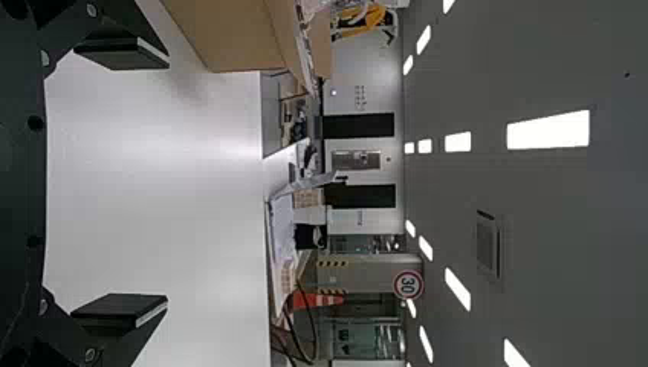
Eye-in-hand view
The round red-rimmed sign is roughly 0.46 metres across.
